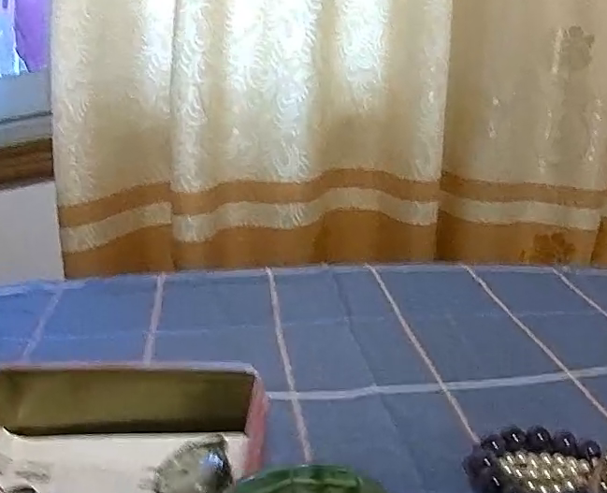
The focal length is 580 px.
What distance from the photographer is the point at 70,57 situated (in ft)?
2.261

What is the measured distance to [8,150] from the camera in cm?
81.4

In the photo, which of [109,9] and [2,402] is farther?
[109,9]

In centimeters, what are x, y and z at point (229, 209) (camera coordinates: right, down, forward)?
(-10.2, -5.4, 79.4)

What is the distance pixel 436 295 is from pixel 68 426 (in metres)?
0.296

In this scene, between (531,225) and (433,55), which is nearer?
(433,55)

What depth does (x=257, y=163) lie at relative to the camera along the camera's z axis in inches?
30.88

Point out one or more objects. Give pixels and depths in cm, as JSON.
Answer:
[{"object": "blue checked tablecloth", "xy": [479, 325], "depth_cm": 40.4}, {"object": "watch", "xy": [193, 469], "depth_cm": 23.4}, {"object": "open pink tin", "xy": [124, 385], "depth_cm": 26.1}]

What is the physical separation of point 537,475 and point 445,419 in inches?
2.68

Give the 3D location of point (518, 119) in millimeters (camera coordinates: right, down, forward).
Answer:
(318, -208, 830)

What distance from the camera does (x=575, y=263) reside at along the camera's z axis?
865 mm

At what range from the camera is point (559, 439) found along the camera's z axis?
0.853 ft

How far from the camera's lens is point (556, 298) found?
456 mm

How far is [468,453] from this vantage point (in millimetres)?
264

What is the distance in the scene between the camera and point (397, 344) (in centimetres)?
37.6

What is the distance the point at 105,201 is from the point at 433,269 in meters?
0.490

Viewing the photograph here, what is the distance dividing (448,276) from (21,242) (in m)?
0.685

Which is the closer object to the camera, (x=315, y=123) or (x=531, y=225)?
(x=315, y=123)
